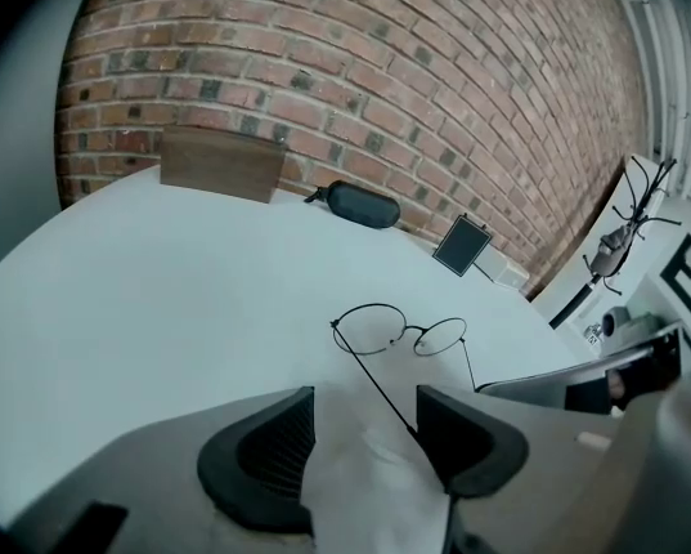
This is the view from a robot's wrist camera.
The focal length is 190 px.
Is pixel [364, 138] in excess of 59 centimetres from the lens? no
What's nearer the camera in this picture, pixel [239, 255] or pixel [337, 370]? It looks like pixel [337, 370] is nearer.
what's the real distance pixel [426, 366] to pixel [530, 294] roughly 148.0 centimetres
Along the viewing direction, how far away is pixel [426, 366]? 16.7 centimetres.
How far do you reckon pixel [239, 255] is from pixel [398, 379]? Straight line: 19.6 centimetres.
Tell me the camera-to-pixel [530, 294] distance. It's roughly 101.1 centimetres from the lens.
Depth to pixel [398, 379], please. That's 14.6 centimetres.
